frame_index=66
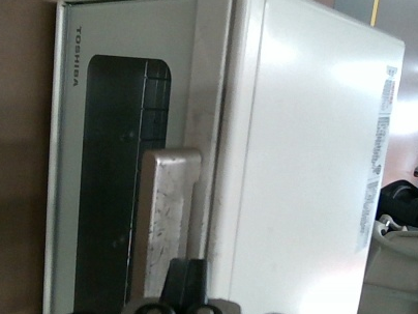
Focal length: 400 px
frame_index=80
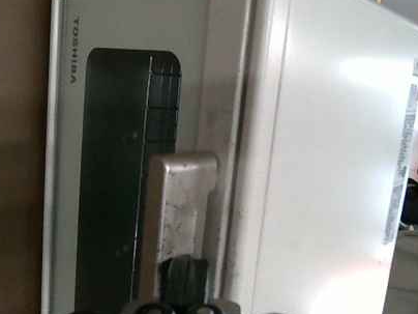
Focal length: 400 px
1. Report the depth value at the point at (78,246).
29.9 cm
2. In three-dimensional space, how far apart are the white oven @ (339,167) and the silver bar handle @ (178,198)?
10.1 cm
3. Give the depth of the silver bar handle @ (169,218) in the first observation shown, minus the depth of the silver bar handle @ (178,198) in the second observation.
3.3 cm
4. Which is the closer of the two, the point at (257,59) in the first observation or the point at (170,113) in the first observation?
the point at (257,59) in the first observation
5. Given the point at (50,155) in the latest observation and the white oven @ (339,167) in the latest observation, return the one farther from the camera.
the point at (50,155) in the latest observation
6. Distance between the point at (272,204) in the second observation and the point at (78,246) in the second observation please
18.2 cm
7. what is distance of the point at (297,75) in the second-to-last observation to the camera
20.7 cm
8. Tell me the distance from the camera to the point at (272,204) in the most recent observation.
17.2 cm
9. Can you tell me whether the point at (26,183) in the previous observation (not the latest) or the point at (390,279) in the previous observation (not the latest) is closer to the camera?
the point at (26,183) in the previous observation (not the latest)
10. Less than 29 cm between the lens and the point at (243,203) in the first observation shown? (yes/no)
yes
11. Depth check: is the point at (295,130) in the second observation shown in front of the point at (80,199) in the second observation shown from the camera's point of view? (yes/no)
yes
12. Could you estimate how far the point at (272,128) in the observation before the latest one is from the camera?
20.1 cm
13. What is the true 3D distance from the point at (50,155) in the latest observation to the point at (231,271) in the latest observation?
17.8 cm
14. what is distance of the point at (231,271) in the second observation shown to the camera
16.7 cm
